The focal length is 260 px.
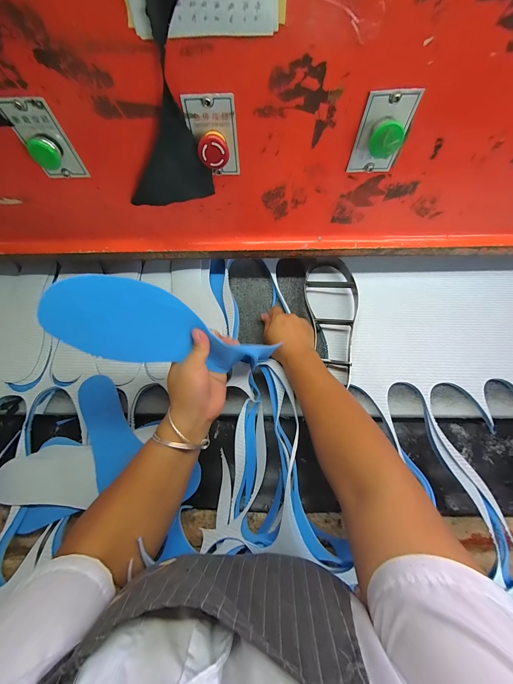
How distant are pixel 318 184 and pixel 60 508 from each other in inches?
25.35

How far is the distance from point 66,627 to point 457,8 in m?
0.616

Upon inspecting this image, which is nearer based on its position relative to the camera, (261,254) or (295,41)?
(295,41)

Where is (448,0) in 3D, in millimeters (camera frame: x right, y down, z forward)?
(170, -303, 229)

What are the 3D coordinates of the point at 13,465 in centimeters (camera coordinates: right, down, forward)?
(-39.2, 20.0, 41.7)

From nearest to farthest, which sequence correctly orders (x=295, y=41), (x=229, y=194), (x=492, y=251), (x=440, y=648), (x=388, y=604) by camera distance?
(x=440, y=648), (x=388, y=604), (x=295, y=41), (x=229, y=194), (x=492, y=251)

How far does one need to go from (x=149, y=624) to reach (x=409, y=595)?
0.602 feet

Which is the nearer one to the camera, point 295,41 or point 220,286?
point 295,41

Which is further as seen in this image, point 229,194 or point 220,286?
point 220,286

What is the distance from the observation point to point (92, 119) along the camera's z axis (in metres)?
0.309

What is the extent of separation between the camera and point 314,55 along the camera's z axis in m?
0.260

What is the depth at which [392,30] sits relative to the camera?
0.243 metres

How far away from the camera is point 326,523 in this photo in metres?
0.393

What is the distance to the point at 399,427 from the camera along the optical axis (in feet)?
1.506

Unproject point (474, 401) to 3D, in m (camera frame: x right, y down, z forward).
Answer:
(0.370, 0.101, 0.438)

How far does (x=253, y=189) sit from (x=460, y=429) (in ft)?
1.766

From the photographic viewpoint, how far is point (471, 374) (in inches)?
17.84

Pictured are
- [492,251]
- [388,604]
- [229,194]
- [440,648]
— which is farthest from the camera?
[492,251]

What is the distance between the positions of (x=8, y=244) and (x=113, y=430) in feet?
1.302

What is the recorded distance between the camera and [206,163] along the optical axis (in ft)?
1.080

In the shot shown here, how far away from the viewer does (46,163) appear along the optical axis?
339mm

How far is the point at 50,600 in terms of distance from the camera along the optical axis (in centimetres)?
21.6

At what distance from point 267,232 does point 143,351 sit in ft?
0.992
